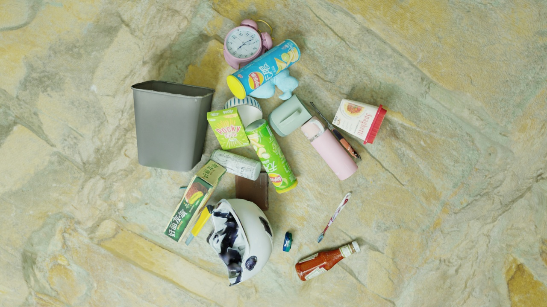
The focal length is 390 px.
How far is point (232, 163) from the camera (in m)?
1.122
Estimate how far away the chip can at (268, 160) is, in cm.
112.4
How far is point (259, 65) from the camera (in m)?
1.022
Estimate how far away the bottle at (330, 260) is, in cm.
119.8
